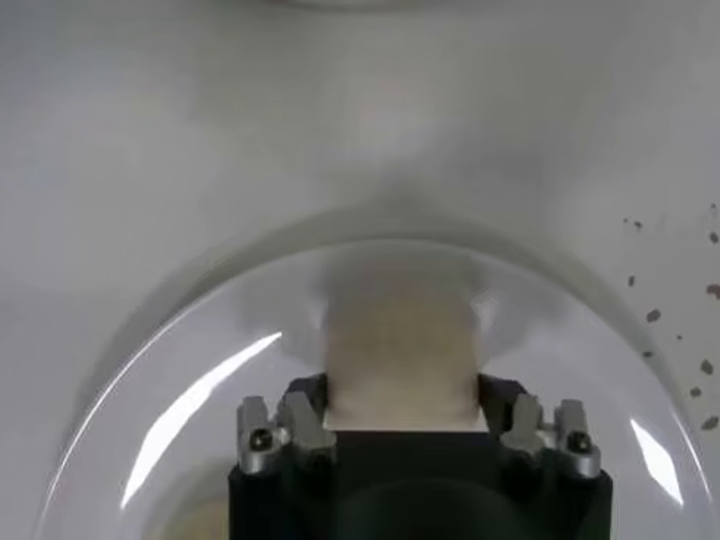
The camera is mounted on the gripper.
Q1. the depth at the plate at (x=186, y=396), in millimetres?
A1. 229 millimetres

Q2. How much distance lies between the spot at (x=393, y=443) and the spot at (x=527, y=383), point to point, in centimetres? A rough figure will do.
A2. 11 centimetres

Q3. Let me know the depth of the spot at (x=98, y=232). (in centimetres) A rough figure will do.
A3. 25 centimetres

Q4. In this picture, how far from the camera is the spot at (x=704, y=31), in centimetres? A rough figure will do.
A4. 26 centimetres

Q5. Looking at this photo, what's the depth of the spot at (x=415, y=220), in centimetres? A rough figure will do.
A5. 25 centimetres

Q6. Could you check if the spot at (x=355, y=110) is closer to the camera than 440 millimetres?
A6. yes

